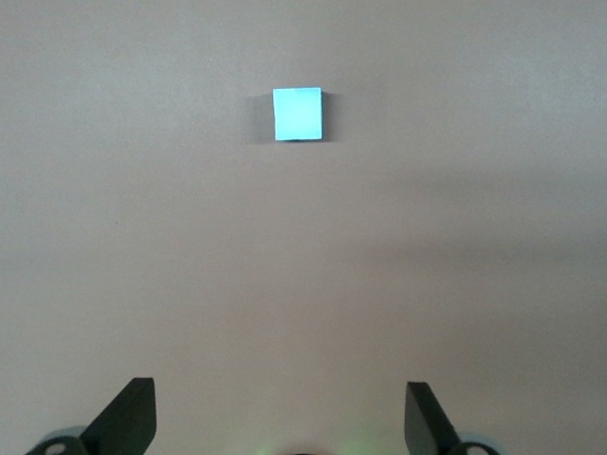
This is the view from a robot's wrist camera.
Input: need width of the small light sky-blue matte cube
(in inches)
Output: 2.3
Input: camera to the small light sky-blue matte cube distance pls
(in inches)
Output: 20.5
